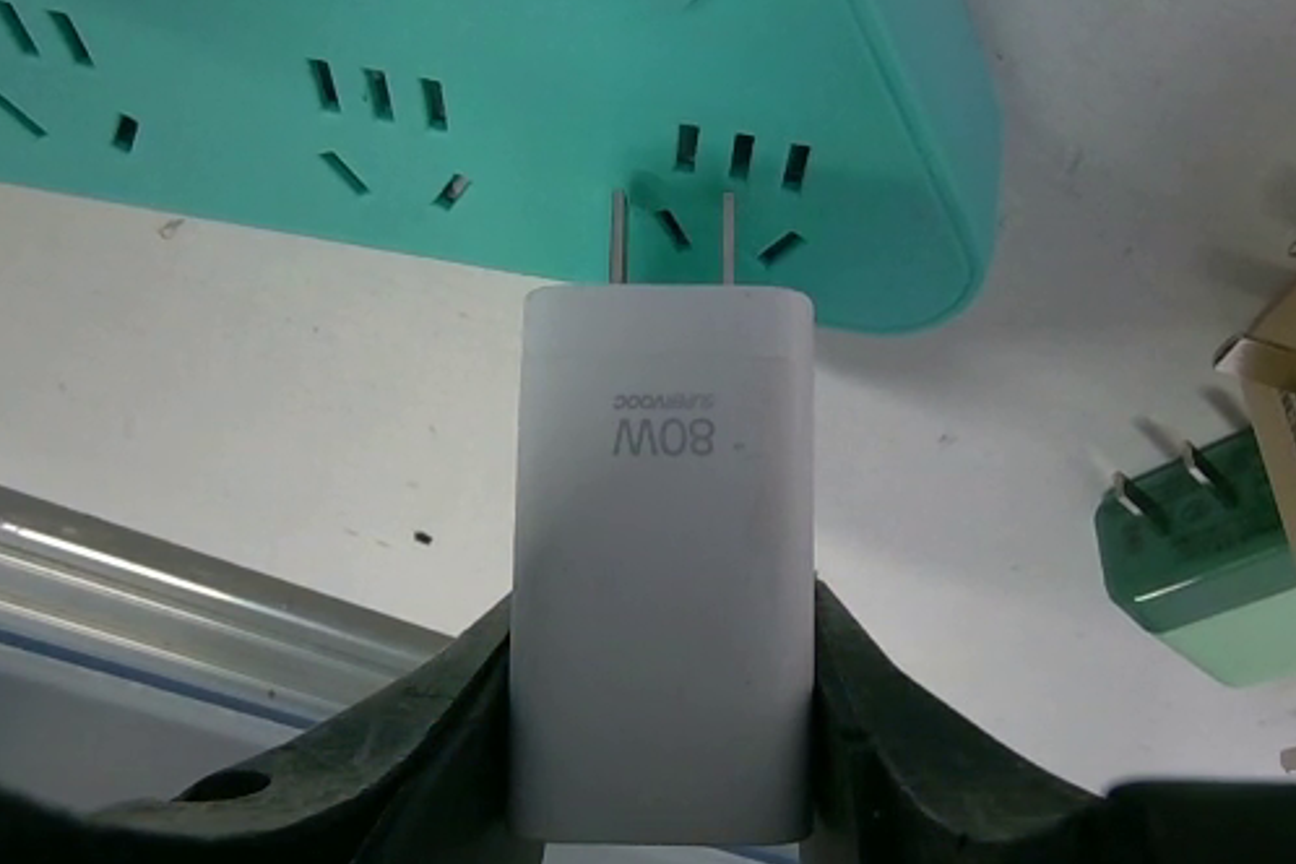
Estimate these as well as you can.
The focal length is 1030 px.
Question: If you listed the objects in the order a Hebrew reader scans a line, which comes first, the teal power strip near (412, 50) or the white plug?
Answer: the white plug

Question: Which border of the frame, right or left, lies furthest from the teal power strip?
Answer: right

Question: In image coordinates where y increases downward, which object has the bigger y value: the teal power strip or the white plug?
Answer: the white plug

